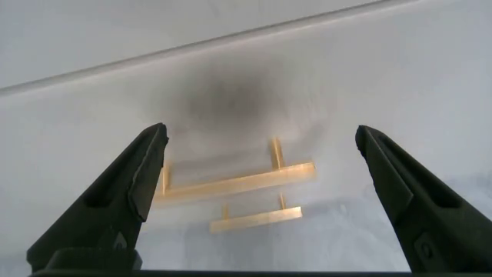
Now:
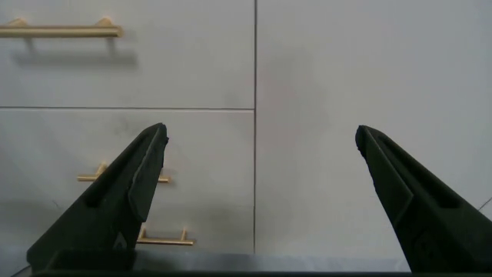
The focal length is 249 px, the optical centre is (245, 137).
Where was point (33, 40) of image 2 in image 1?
out of view
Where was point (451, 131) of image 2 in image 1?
out of view
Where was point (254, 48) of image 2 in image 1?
out of view
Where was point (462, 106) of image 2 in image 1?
out of view
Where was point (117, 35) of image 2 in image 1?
out of view
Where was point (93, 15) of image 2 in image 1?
out of view
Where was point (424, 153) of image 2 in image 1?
out of view
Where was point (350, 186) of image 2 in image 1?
out of view
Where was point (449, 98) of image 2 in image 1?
out of view
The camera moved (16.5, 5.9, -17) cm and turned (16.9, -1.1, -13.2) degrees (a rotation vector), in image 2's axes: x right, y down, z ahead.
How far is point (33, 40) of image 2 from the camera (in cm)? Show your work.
Match in image 1: out of view, so can't triangulate
Depth ≈ 27.7 cm
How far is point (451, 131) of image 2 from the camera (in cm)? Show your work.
Match in image 1: out of view, so can't triangulate
Depth ≈ 37.9 cm
